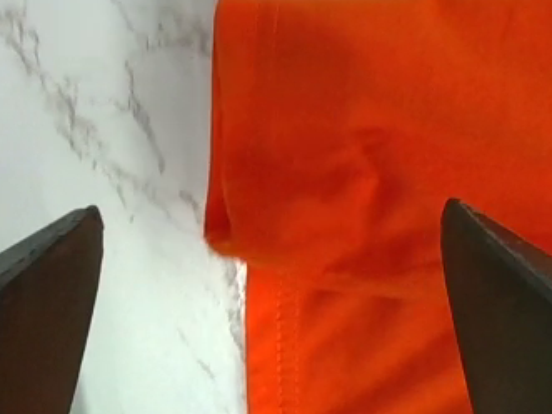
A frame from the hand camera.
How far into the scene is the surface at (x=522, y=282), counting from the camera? Around 4.0in.
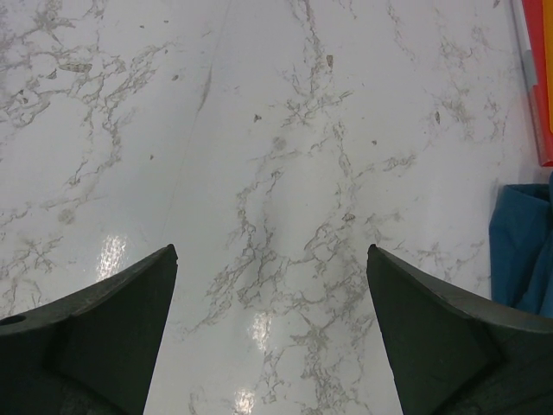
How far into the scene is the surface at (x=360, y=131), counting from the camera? Around 13.2in.
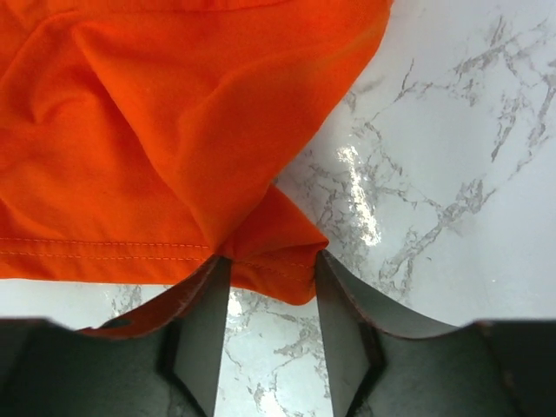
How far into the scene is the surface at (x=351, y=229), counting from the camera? Around 5.8in.
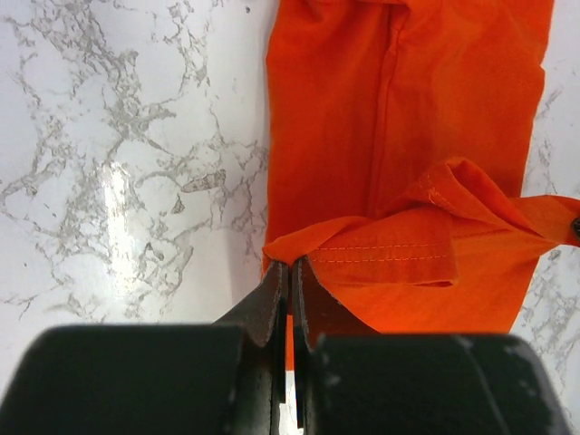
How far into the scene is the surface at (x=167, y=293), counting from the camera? Around 8.4in.
